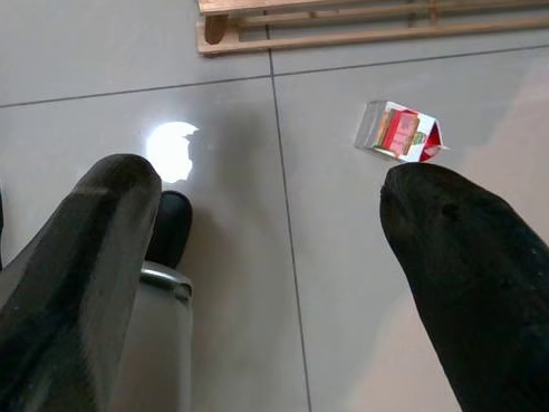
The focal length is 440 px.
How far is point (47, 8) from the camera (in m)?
0.635
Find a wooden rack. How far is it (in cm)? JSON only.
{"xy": [250, 3], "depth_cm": 39.6}
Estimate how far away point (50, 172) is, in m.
0.644
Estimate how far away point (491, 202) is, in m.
0.074
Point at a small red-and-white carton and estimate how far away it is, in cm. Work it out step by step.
Pixel: (397, 132)
Edge pixels: (362, 120), (444, 147)
Size in pixels = sqrt((444 - 362)^2 + (147 - 120)^2) = 86 px
Real size ≈ 11.7 cm
Distance = focal length * real size / size in pixels = 440 * 11.7 / 86 = 59.9 cm
